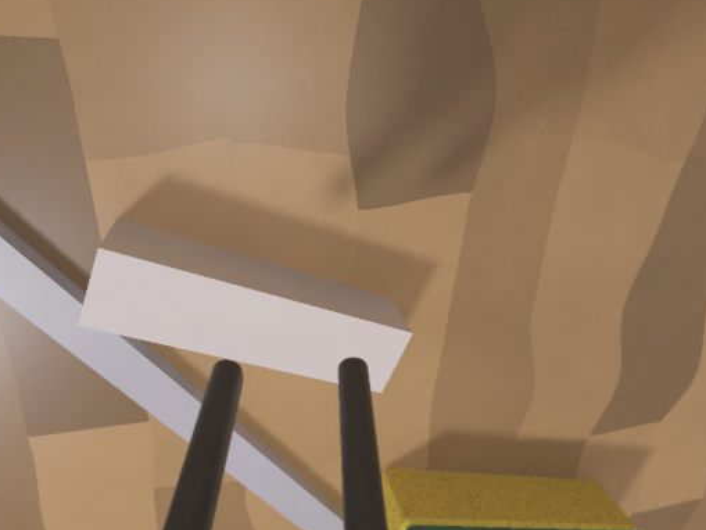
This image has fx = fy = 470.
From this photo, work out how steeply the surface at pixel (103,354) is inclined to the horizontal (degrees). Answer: 0
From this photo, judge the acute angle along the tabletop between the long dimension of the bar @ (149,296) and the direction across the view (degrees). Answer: 24
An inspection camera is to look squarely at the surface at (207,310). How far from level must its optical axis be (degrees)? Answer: 90
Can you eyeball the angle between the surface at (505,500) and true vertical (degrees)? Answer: 0
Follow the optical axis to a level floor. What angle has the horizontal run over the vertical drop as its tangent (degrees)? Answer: 29
